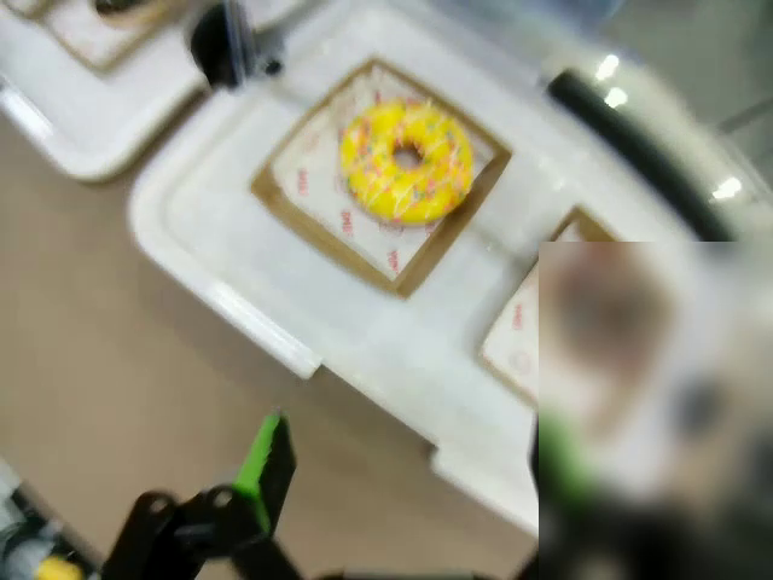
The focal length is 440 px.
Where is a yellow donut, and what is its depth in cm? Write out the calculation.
Location: (419, 193)
Edges: (341, 163), (472, 163)
Size in pixels = 472 − 341 = 131 px
Physical size ≈ 9.2 cm
Distance = focal length × physical size / size in pixels = 440 × 9.2 / 131 = 30.9 cm
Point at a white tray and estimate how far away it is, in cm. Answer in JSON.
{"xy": [406, 353], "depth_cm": 30.3}
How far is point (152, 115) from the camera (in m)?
0.273
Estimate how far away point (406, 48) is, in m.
0.329
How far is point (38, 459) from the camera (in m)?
0.255
